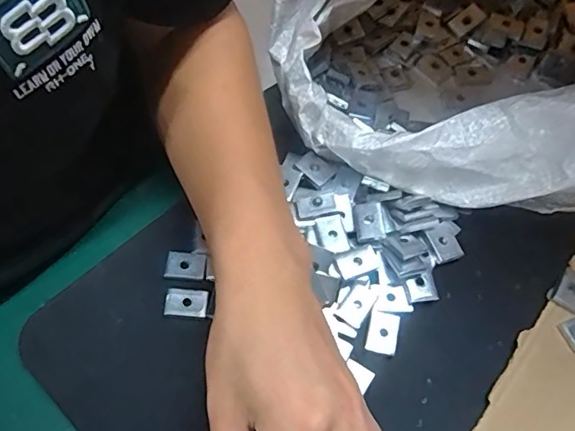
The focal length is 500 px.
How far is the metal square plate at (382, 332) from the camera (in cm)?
33.3
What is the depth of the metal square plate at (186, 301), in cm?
33.8
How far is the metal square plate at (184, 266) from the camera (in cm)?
34.8
